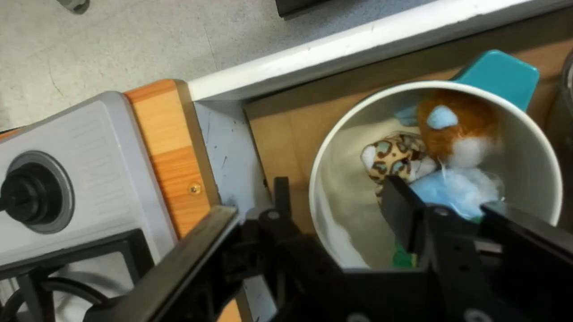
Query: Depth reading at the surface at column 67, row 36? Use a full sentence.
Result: In this image, the depth of the surface at column 67, row 36 is roughly 0.891 m.
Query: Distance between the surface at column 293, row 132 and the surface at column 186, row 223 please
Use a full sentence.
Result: In the real scene, the surface at column 293, row 132 and the surface at column 186, row 223 are separated by 0.105 m, point to point.
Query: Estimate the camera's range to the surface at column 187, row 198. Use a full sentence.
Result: The distance from the camera to the surface at column 187, row 198 is 0.186 m.
